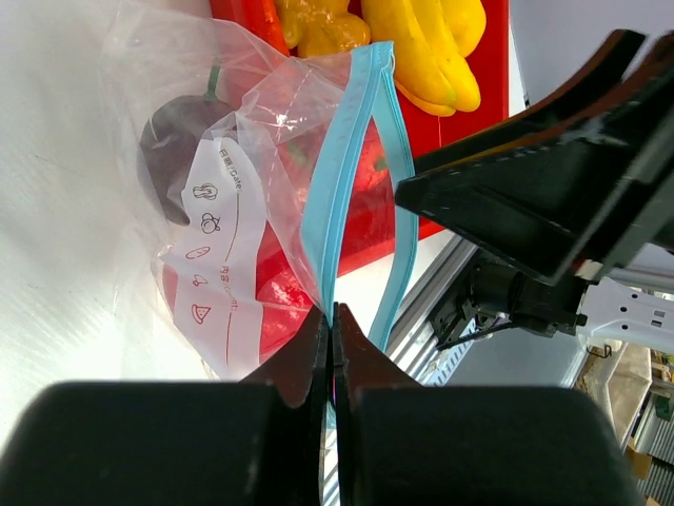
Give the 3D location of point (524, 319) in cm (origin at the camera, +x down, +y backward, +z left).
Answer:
(7.5, -48.6, -22.2)

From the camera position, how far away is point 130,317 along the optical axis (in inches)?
11.40

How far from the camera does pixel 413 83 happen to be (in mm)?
372

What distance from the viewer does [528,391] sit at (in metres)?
0.033

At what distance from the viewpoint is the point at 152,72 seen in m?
0.265

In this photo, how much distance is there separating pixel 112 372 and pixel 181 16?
251 mm

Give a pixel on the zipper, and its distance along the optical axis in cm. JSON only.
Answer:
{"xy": [342, 158], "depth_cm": 12.4}

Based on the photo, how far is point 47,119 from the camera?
241 millimetres

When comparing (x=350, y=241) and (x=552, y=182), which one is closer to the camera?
(x=552, y=182)

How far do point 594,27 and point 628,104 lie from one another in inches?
20.66

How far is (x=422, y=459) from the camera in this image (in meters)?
0.029

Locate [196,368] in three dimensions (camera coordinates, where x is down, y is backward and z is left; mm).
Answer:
(89, -328, 114)

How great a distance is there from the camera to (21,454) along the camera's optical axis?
2.9 centimetres

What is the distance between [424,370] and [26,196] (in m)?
0.459

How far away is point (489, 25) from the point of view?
0.399 m

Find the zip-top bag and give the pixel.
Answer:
(253, 128)

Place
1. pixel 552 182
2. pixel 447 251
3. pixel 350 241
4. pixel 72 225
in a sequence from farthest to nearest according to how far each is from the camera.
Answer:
pixel 447 251, pixel 350 241, pixel 72 225, pixel 552 182

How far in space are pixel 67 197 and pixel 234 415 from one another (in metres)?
0.279

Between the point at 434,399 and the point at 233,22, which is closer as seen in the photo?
the point at 434,399
